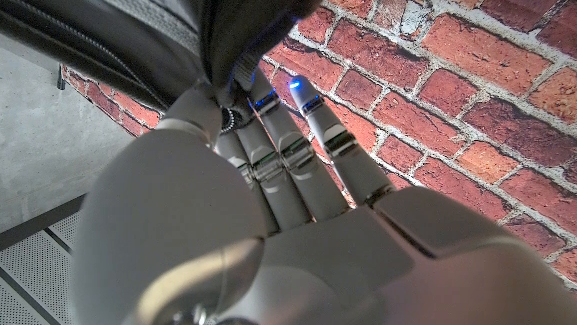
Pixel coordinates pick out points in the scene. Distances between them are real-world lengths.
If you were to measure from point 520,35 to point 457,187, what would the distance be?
26.6 centimetres

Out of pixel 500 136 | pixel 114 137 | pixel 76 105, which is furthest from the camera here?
pixel 114 137

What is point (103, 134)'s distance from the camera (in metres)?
1.09

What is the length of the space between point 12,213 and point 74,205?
9.94 inches

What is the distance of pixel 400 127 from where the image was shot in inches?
19.83

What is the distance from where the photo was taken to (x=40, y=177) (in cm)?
91.6

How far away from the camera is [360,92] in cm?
50.0

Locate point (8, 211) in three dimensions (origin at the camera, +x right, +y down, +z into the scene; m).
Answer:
(-1.215, 0.196, 0.865)

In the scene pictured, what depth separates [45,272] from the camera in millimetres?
893

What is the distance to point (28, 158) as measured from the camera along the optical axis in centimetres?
83.1

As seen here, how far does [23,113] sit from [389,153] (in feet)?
4.01

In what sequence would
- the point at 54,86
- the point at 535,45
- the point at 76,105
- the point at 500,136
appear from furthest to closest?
the point at 76,105, the point at 54,86, the point at 500,136, the point at 535,45

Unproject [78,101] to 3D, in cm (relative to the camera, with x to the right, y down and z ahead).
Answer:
(-90.4, -24.1, 89.2)

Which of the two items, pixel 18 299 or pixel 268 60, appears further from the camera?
pixel 18 299

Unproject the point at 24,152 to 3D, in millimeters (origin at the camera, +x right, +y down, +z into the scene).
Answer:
(-1056, -37, 807)

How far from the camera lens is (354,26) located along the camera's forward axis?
0.46 m

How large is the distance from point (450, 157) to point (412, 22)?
10.26 inches

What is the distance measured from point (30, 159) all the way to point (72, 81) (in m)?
0.40

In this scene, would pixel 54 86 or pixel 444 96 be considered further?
pixel 54 86

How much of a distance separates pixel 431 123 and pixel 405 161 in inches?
3.44

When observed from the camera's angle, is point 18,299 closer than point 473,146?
No

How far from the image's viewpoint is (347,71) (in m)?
0.49

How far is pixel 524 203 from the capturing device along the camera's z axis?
48.3cm
